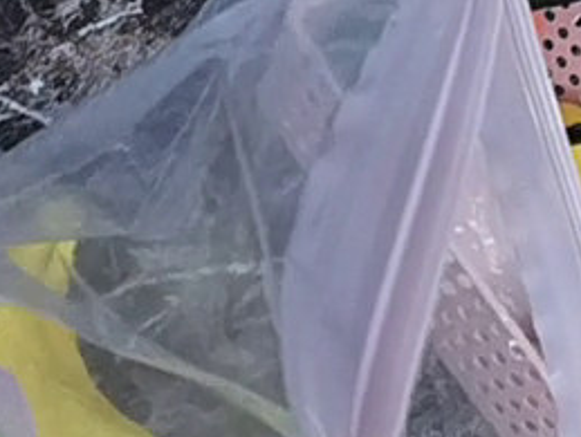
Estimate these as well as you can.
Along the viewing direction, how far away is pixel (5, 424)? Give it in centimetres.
19.2 cm
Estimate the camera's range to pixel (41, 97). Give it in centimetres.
38.9 cm
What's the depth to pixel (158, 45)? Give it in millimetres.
421 mm
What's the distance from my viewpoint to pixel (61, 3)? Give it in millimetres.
409 mm
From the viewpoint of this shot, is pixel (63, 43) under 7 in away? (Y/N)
N
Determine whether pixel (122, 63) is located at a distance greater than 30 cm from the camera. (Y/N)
Y
